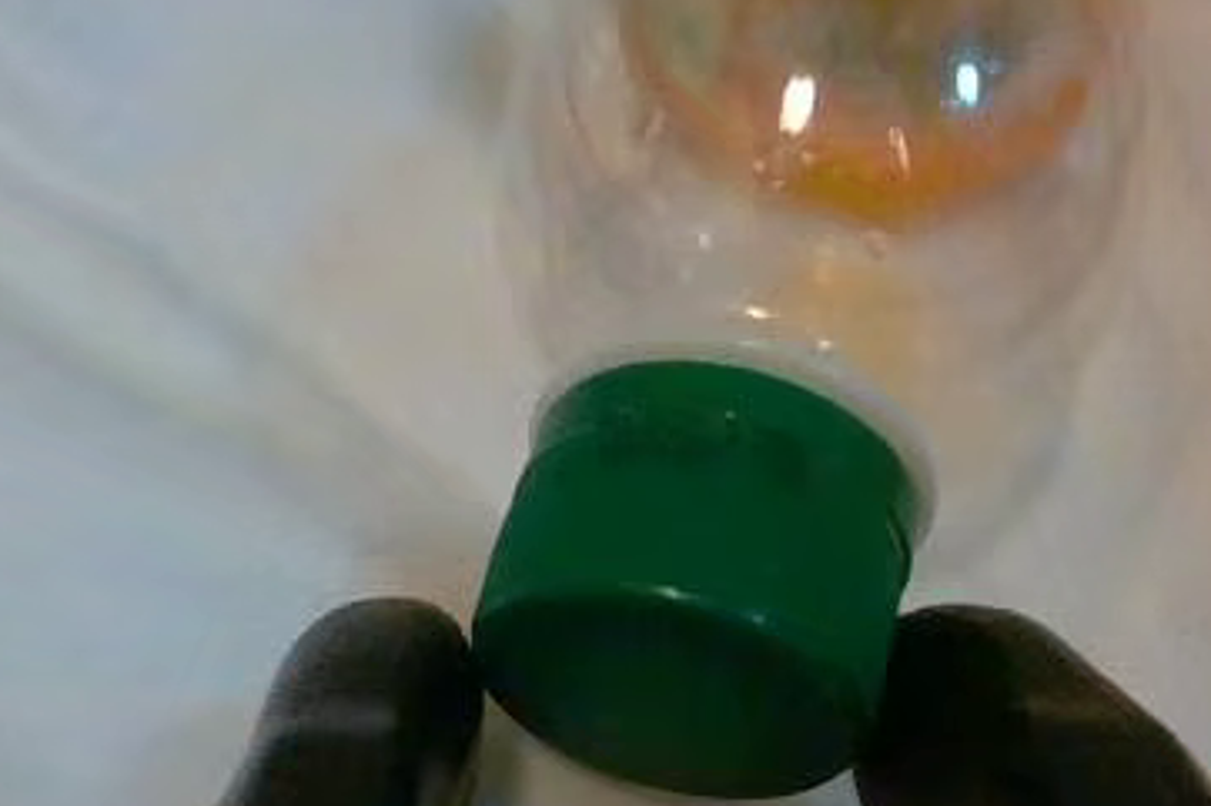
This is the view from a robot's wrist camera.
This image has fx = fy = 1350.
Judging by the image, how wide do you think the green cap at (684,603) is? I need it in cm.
2.9 cm
